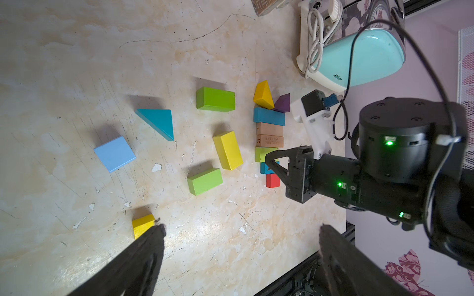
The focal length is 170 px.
- Shift needed to aim at the teal wedge near (159,122), excluding any forward motion, in centimeters?
- Depth aside, aligning with the teal wedge near (159,122) needs a move of 10.4cm left and 1.1cm up.
- how far to the light-blue block near (113,154) from the fingertips
[centimeters]
- Measured from the fingertips, the light-blue block near (113,154) is 17.3cm away.
- What's the along-axis gap between the gripper tips and the teal wedge near (159,122), in centimeters?
- The forward offset of the teal wedge near (159,122) from the gripper's fingertips along the gripper's pointing direction is 14.3cm.
